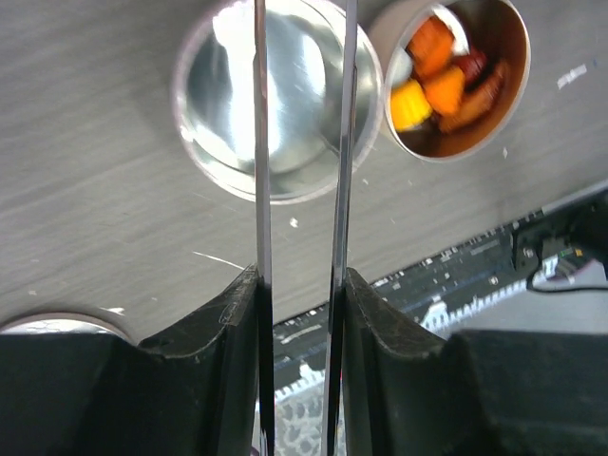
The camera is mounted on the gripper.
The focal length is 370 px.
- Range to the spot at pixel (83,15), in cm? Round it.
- approximately 24cm
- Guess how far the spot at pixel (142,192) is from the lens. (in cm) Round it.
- approximately 31cm
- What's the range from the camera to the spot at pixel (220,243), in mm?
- approximately 350mm
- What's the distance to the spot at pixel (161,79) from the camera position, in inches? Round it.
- approximately 11in
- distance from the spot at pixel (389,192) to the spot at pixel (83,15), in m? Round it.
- approximately 0.28m
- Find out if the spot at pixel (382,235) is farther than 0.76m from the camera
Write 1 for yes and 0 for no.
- 0
